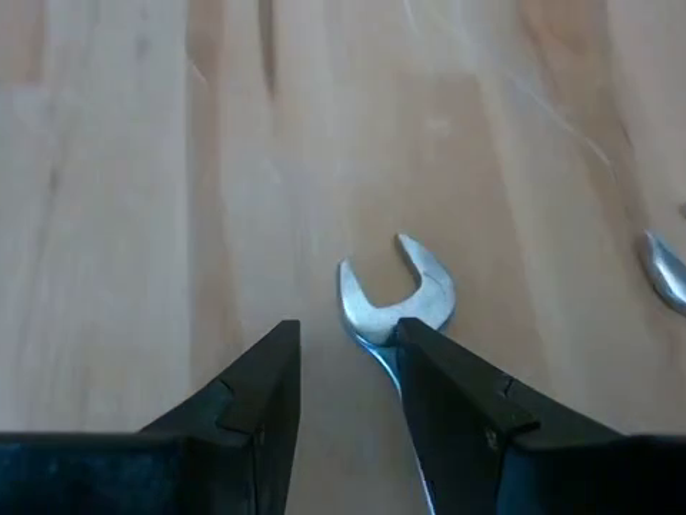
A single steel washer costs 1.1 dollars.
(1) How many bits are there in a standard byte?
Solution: Eight bits
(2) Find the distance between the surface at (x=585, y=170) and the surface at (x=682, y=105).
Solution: The surface at (x=682, y=105) lies at a distance from the surface at (x=585, y=170) of about 36 mm.
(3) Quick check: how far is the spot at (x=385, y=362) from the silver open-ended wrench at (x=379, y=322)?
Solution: The spot at (x=385, y=362) and the silver open-ended wrench at (x=379, y=322) are 9 mm apart.
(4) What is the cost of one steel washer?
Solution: One steel washer costs 1.1 dollars.
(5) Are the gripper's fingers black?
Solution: Yes, both of the gripper's fingers are black.
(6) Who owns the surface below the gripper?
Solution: Can't tell from the photo
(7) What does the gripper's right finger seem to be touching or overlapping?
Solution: A silver open-ended wrench
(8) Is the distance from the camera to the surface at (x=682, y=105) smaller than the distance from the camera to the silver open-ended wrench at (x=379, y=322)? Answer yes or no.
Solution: No
